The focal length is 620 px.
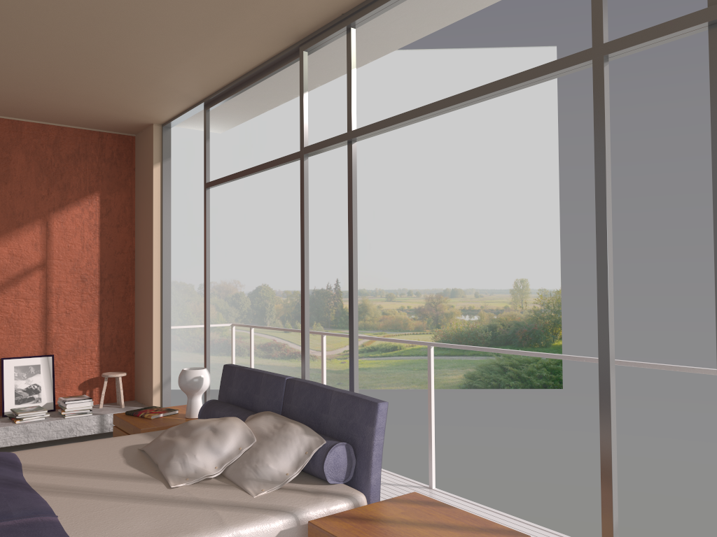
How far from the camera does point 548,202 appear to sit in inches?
902

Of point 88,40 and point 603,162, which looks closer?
point 603,162

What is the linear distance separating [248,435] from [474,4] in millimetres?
2787

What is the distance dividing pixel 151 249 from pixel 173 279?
17800 millimetres

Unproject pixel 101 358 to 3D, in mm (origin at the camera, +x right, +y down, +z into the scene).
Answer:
(-2695, 942, 6503)

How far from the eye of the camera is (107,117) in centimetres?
610

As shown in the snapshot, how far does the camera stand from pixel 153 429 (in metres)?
4.07

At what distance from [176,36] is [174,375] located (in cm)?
2076

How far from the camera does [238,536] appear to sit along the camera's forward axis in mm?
2346

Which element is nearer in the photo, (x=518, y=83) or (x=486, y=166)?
(x=518, y=83)

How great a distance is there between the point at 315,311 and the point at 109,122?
17.2 metres

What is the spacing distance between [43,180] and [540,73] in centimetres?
531

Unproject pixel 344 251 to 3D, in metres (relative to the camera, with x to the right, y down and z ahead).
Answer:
(-0.54, -0.64, 23.19)

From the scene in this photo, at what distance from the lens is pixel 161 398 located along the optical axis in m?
6.29

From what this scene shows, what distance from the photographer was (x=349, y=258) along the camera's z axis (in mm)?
3835

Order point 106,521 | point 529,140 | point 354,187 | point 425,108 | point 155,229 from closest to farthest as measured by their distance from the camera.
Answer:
point 106,521 → point 425,108 → point 354,187 → point 155,229 → point 529,140

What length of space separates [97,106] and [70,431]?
9.93 feet

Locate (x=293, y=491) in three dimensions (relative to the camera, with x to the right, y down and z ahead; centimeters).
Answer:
(-29, 98, 274)

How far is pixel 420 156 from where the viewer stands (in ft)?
76.0

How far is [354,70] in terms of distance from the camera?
152 inches

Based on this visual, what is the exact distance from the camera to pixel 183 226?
77.0ft

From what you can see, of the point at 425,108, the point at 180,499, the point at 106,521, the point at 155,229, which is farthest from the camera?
the point at 155,229

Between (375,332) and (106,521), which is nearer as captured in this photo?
(106,521)
